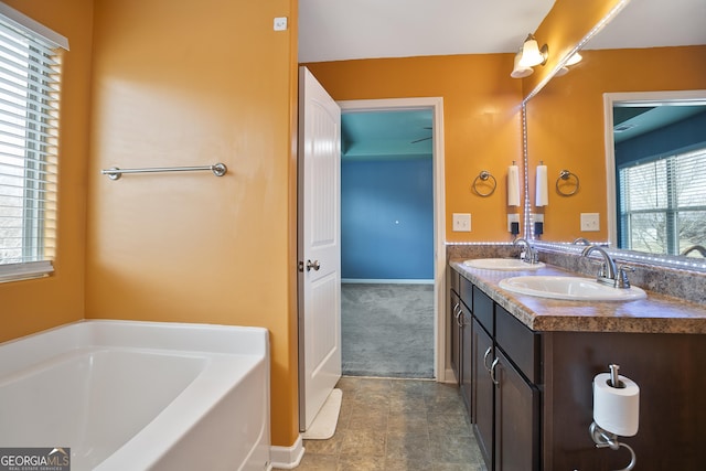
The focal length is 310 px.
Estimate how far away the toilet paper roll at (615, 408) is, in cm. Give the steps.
Endpoints: (619, 375), (619, 436)
Real span ≈ 13.6 cm
Span in pixels = 436 − 375 = 61 px
Depth = focal length × real span / span in pixels = 310 × 13.6 / 61 = 69.1 cm
